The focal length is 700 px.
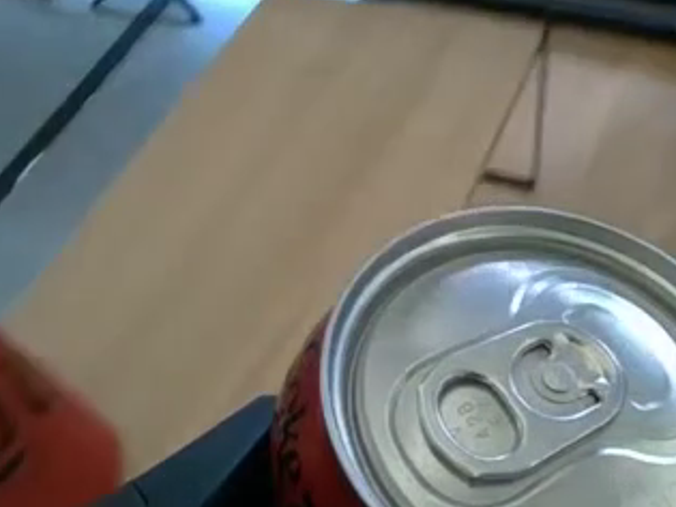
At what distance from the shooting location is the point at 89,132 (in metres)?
1.97

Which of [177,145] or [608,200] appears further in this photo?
[608,200]

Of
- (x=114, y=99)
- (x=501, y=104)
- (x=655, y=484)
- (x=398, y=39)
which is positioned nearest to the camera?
(x=655, y=484)

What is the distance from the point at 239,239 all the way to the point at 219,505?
1.018 ft

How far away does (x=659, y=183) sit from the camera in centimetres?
53.0

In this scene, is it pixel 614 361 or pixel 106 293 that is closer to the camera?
pixel 614 361

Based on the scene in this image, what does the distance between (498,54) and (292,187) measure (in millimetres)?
156

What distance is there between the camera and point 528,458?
7.2 centimetres

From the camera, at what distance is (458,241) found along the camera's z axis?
93 mm

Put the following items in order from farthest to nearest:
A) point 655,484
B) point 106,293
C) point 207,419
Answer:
point 106,293, point 207,419, point 655,484

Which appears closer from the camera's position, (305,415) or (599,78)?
(305,415)

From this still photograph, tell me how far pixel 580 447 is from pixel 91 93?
2.16 metres

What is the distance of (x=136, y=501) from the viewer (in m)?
0.07

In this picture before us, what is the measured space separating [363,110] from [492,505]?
0.37 metres

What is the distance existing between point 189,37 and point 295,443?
7.281ft

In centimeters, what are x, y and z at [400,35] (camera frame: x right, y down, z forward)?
(4.1, -14.0, 45.8)

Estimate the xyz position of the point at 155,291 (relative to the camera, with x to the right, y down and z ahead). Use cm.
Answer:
(-9.3, 2.0, 36.9)

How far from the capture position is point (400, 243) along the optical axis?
0.09 meters

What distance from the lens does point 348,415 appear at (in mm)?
77

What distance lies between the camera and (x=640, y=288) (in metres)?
0.09

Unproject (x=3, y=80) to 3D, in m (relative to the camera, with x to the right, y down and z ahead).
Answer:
(-0.963, -0.496, 2.161)

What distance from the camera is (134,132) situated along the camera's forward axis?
6.367 ft
